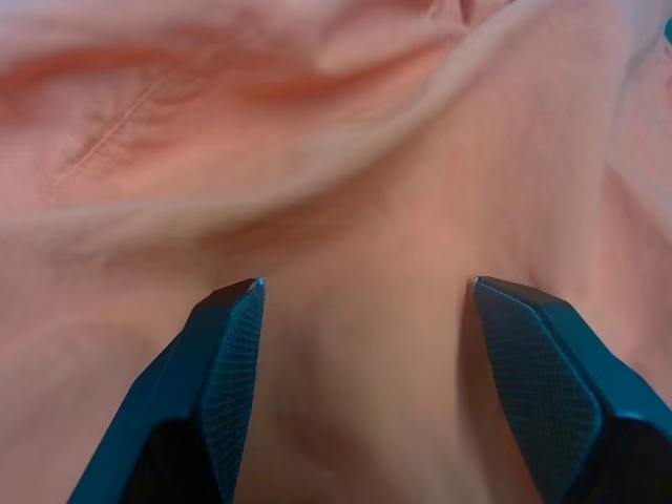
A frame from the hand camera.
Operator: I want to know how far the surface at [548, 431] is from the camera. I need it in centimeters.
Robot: Close to 7.0cm.
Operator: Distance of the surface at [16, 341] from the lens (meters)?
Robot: I'd say 0.085m.
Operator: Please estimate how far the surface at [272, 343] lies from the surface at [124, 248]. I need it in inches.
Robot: About 1.6in.
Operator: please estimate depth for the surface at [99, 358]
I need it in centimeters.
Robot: Estimated at 8.9cm.
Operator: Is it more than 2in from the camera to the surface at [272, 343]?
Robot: yep
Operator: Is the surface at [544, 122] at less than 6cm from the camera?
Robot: nope
